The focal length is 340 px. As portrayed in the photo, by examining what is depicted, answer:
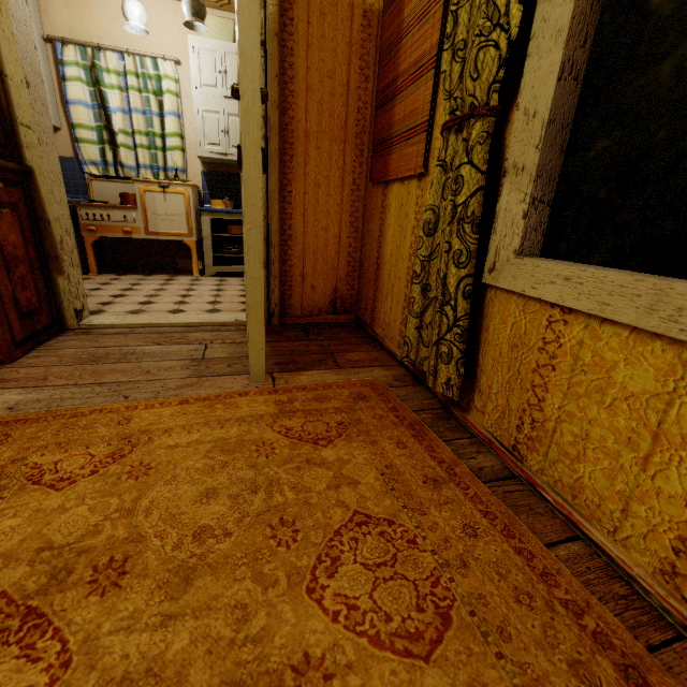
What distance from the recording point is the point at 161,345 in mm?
2088

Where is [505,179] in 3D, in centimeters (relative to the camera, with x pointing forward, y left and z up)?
(114, -54, 54)

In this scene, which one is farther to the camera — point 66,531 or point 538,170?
point 538,170

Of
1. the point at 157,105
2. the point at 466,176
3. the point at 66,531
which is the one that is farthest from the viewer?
the point at 157,105

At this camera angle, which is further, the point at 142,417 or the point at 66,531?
the point at 142,417

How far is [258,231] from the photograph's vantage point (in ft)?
4.64

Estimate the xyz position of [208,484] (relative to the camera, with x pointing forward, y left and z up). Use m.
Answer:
(1.03, 0.40, -0.42)

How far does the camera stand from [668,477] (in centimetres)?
75

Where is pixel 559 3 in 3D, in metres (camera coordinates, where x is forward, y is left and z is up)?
(0.95, -0.60, 0.94)

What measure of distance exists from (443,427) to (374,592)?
0.78m

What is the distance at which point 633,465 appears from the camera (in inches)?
32.3

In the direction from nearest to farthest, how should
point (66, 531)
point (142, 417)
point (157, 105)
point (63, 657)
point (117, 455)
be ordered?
point (63, 657)
point (66, 531)
point (117, 455)
point (142, 417)
point (157, 105)

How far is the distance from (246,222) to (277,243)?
1007mm

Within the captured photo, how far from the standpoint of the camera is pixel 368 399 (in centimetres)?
158

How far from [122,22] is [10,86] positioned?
297 cm

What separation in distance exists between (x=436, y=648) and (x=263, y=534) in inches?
17.9

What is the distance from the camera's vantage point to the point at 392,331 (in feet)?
6.98

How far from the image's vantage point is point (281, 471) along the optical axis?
1102mm

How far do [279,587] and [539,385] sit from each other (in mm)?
914

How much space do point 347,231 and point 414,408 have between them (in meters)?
1.53

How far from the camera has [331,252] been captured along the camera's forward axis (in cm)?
257

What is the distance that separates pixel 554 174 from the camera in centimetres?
108

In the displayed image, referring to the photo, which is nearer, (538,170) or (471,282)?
(538,170)
